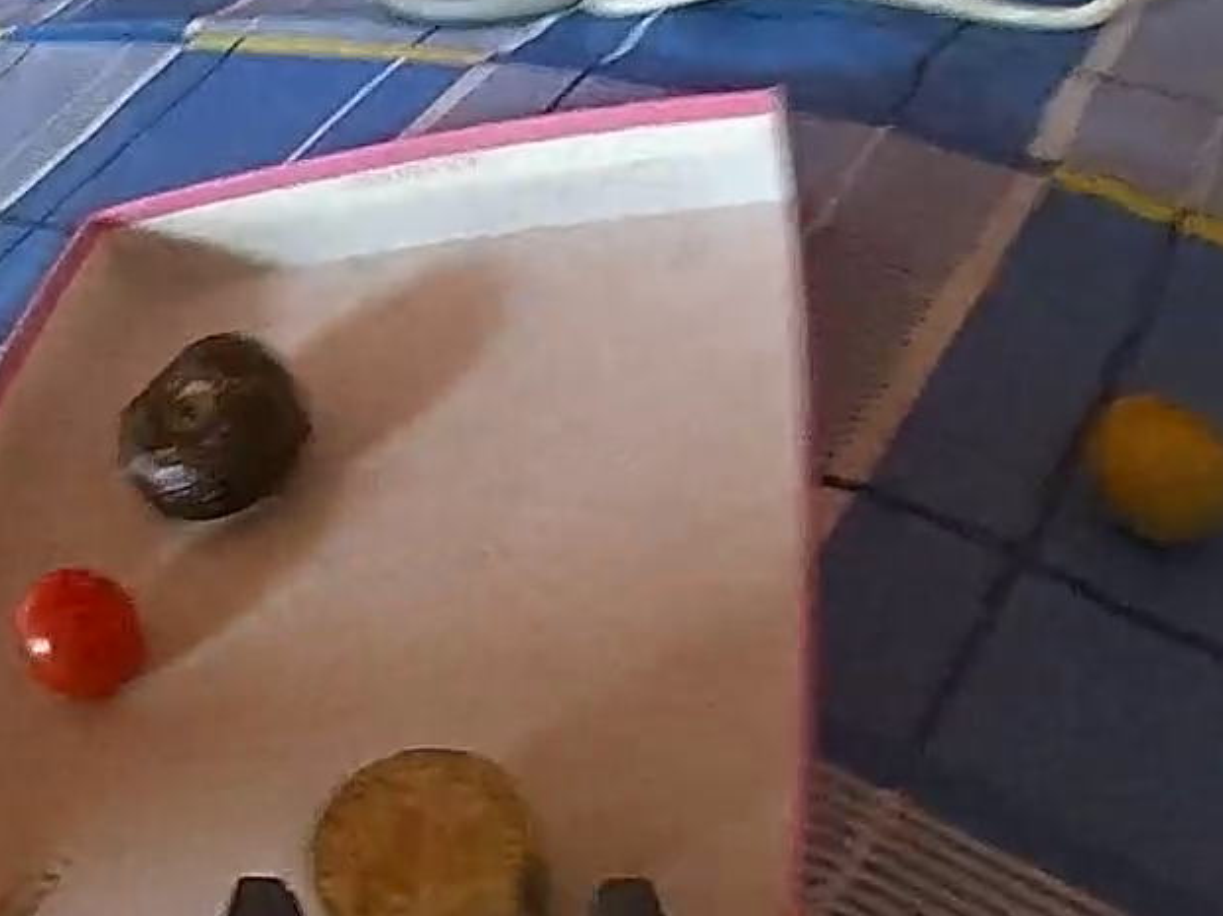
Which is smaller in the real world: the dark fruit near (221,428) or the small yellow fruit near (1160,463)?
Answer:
The small yellow fruit
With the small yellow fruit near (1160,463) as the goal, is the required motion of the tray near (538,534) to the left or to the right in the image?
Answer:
Right
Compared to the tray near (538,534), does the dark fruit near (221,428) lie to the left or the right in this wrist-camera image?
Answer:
Left
